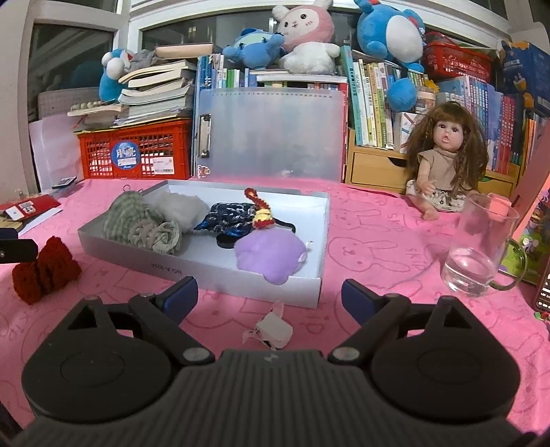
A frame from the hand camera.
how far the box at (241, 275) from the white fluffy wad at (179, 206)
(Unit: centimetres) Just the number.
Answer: 13.7
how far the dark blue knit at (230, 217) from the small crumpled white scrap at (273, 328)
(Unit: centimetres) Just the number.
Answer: 16.7
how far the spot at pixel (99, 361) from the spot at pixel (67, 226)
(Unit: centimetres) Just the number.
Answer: 43.2
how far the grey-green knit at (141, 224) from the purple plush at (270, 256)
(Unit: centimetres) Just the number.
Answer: 15.2
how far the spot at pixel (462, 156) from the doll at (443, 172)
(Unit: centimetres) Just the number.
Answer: 5.6
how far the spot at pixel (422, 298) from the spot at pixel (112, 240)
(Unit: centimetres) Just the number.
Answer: 33.7
